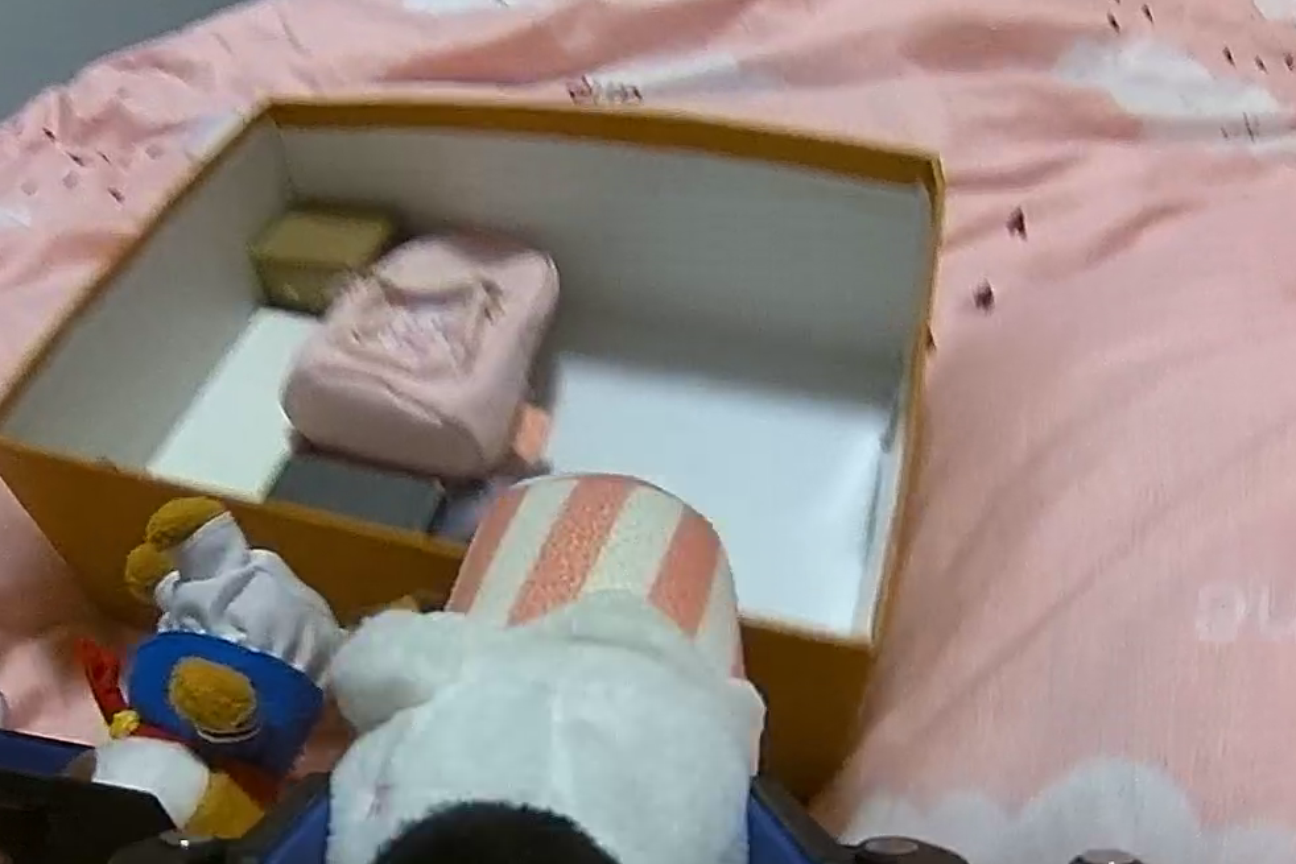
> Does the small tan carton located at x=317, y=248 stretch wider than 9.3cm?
Nope
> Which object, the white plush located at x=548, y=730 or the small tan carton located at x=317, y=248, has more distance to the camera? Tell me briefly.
Probably the small tan carton.
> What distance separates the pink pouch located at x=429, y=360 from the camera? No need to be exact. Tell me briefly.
Somewhere near 37cm.
